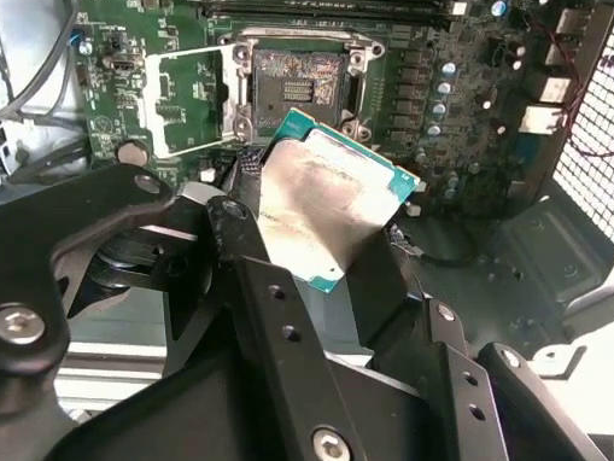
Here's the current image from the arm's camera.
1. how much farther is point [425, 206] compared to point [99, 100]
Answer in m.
0.052 meters
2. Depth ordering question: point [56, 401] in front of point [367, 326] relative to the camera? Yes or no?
yes
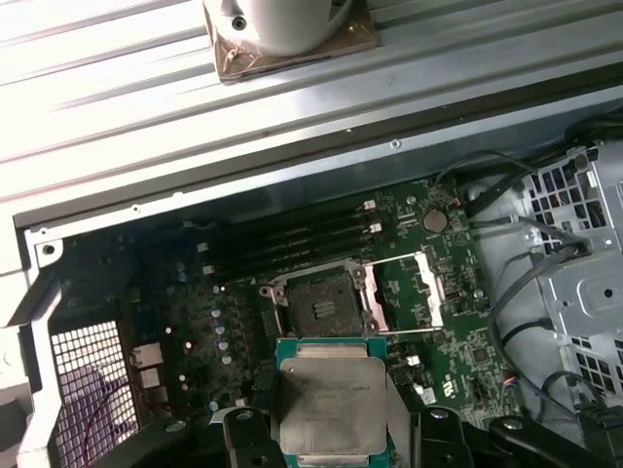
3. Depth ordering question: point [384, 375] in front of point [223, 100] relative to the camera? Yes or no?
yes
